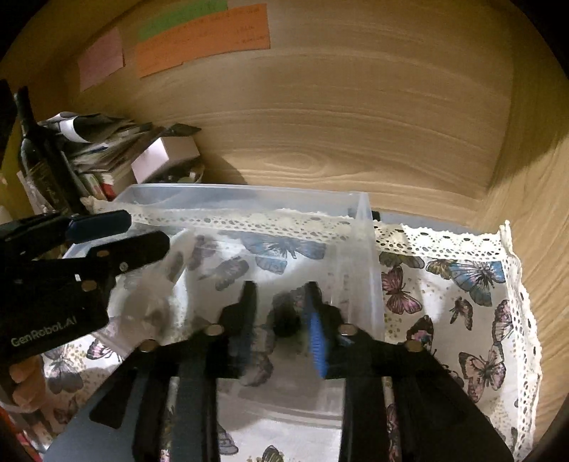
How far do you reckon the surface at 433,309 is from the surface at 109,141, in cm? 42.4 centimeters
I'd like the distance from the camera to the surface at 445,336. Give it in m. 0.136 meters
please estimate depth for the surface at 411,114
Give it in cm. 19.1 centimeters
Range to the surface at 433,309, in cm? 15.8 centimeters
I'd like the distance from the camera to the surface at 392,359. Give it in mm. 57 millimeters
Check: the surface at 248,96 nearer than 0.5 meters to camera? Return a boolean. true
